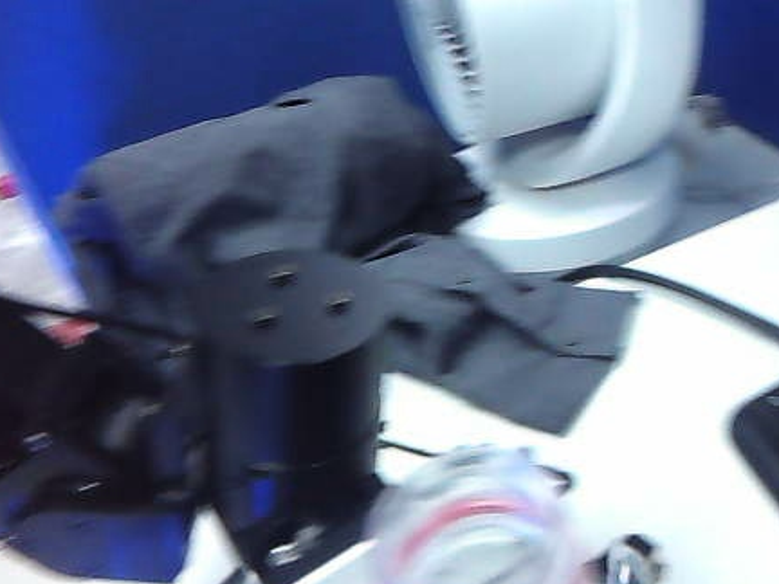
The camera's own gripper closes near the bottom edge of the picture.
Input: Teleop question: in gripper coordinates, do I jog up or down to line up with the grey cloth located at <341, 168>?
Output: down
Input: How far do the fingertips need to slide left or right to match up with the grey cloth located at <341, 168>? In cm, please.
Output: left by 10.5 cm
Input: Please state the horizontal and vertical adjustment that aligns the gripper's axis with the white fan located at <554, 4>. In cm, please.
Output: right by 2.7 cm, down by 4.8 cm
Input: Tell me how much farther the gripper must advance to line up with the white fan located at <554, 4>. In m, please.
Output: 0.439 m
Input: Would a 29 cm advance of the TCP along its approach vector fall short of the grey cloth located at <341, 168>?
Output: yes
